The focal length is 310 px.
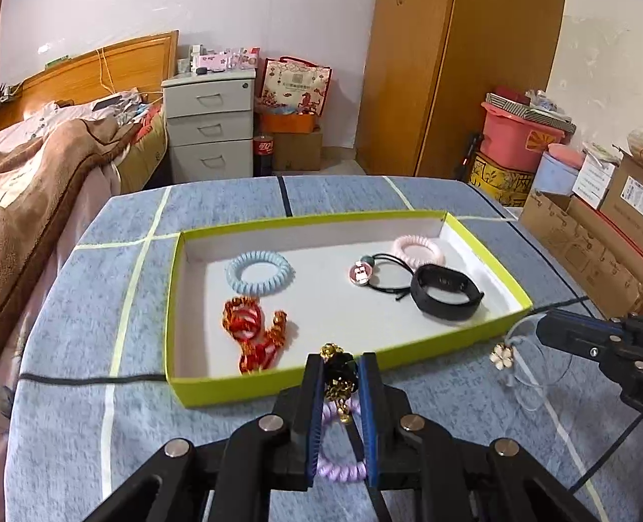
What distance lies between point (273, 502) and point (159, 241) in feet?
0.855

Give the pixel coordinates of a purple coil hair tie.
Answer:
(339,471)

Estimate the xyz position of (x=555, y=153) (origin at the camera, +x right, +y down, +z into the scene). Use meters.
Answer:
(0.787, -0.389, 0.788)

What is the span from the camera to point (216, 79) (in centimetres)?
104.2

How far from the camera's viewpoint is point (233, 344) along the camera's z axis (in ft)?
0.670

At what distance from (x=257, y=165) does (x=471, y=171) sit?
0.998 m

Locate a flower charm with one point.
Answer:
(501, 355)

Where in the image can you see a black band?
(445, 293)

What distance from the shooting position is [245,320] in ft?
0.686

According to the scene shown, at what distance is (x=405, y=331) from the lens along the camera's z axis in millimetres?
225

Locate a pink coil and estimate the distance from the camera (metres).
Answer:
(418, 251), 0.307 metres

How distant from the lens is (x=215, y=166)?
1.298 metres

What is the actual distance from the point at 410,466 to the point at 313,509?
0.105 m

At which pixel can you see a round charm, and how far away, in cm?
[359,274], 26.0 cm

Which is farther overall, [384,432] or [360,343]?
[360,343]

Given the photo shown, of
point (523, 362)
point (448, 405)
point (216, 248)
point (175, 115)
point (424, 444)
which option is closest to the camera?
point (424, 444)

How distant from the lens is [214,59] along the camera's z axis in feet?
4.026

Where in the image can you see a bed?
[2,219]

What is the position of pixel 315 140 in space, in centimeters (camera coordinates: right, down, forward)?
(-3.5, -64.5, 157.5)

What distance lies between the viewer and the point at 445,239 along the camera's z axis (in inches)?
12.95

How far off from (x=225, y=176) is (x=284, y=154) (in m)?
0.371

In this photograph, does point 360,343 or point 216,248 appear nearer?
point 360,343

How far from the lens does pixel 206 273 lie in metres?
0.259
